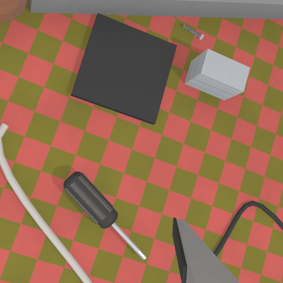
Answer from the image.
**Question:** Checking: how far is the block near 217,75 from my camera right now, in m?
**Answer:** 0.404 m

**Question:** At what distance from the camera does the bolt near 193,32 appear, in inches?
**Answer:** 17.4 in

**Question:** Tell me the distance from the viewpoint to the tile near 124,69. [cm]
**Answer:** 41.0 cm

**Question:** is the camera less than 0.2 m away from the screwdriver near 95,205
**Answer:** no

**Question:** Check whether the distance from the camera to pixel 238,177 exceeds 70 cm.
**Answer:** no

